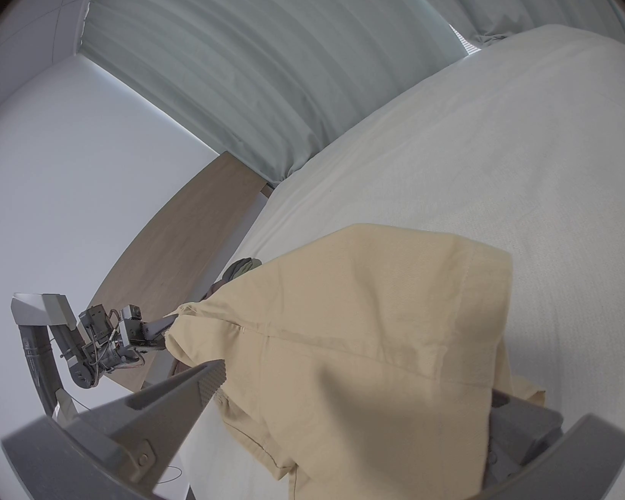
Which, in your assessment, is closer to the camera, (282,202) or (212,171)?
(282,202)

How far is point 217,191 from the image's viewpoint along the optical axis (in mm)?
1162

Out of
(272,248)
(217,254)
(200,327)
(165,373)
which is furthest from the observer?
(217,254)

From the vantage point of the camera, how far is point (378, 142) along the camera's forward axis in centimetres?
50.5

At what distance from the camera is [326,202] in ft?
1.59

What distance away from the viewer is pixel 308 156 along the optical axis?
1.19 meters

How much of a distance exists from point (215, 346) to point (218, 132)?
145.7 cm

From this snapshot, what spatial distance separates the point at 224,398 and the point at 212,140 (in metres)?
1.52

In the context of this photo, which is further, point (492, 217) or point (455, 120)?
point (455, 120)

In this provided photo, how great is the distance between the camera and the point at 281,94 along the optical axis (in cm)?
93.2

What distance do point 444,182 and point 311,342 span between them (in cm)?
24.7

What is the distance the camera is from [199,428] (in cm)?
28.2

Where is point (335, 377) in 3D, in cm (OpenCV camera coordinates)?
(1.6, 8.7, 11.9)

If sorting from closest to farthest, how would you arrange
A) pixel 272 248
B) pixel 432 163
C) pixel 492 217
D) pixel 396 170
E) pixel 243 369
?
1. pixel 492 217
2. pixel 243 369
3. pixel 432 163
4. pixel 396 170
5. pixel 272 248

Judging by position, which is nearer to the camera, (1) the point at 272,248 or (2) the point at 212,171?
(1) the point at 272,248

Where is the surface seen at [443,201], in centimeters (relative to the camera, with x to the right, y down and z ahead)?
(15.4, -5.9, 20.5)

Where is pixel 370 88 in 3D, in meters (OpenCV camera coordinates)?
(0.285, -0.813, 0.817)

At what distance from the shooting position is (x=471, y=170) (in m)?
0.20

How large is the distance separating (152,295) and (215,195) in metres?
0.68

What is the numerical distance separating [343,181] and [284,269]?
0.38 m

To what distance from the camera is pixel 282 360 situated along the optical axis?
0.524 feet

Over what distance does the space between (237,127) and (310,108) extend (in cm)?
50.3

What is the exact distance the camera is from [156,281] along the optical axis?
795 mm
